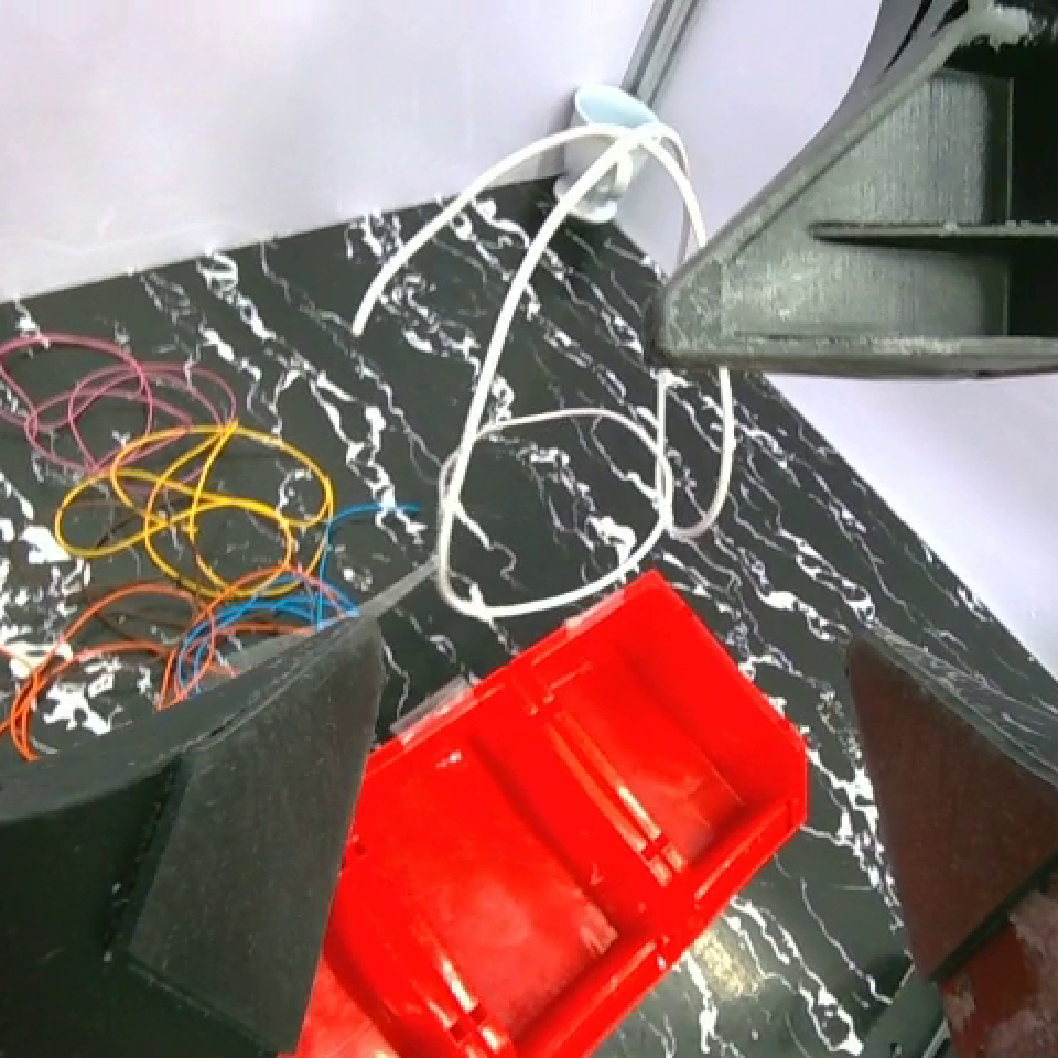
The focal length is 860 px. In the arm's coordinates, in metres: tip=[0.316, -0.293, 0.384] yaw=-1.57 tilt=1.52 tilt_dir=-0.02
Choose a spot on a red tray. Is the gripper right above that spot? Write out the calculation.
Red tray: pixel (567, 821)
Spot straight below the gripper: (355, 988)
Error right in the picture ≈ 0.096 m
Error up in the picture ≈ 0.086 m
Picture right, in the arm's axes = (cos(yaw), sin(yaw)) = (cos(-1.57), sin(-1.57)) = (0.001, -1.000)
Picture up, in the arm's axes = (-sin(yaw), cos(yaw)) = (1.000, 0.001)
Move = error right · picture right + error up · picture up = 0.096 · (0.001, -1.000) + 0.086 · (1.000, 0.001) = (0.086, -0.096) m
New position = tip + move = (0.316, -0.293) + (0.086, -0.096) = (0.402, -0.389) m
Distance to move = √(0.086² + (-0.096)²) = 0.129 m
Lined up (within 0.02 m)? 0.129 ≥ 0.02, so no
